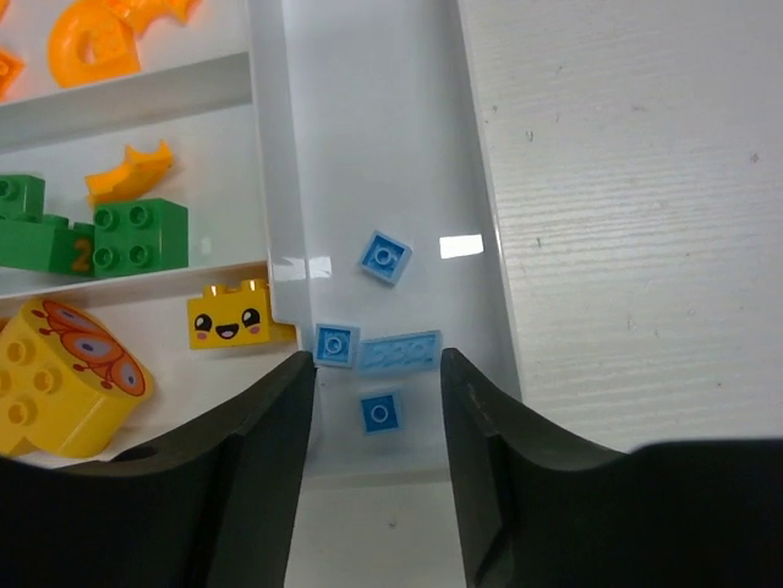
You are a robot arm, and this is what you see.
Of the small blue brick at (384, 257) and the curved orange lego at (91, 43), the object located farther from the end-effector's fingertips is the curved orange lego.
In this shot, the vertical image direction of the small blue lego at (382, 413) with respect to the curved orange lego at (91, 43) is down.
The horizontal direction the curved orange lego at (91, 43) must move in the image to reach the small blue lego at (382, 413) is right.
